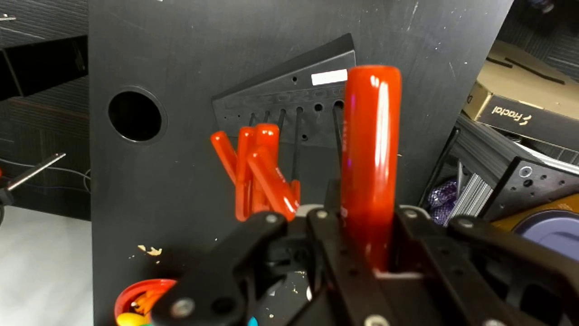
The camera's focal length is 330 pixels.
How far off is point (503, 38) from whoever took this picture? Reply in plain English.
From the viewpoint of this photo, point (503, 38) is 118.4 cm away.
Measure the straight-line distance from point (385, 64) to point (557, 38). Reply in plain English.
Between point (385, 64) and point (557, 38), the distance is 118.5 cm.
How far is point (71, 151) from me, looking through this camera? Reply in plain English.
The depth at point (71, 151) is 131.7 cm.
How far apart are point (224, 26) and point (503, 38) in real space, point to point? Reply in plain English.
The real-world distance between point (224, 26) and point (503, 38) is approximately 117.3 cm.
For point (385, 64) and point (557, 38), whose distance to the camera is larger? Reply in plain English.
Out of point (385, 64) and point (557, 38), the one further from the camera is point (557, 38).
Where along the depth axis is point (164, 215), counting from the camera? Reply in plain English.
In camera coordinates, point (164, 215) has a depth of 53.3 cm.
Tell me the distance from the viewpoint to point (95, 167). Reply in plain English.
The estimated depth of point (95, 167) from the camera is 49.8 cm.
